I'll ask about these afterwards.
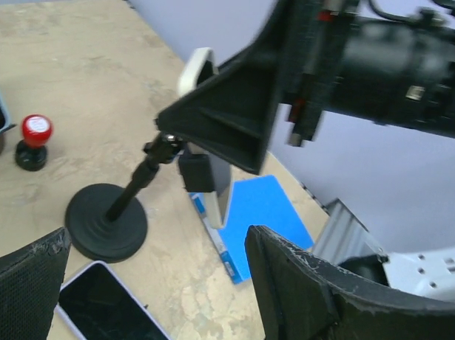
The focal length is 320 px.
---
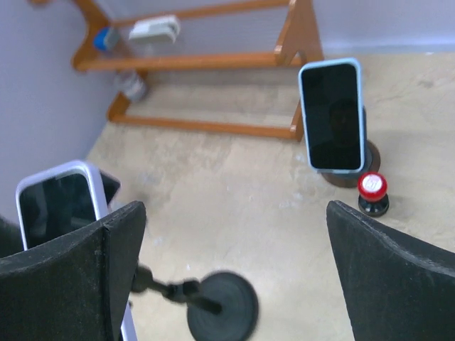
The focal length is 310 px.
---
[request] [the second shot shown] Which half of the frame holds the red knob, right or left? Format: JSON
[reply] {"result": "right"}
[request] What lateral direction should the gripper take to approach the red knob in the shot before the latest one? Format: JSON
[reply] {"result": "left"}
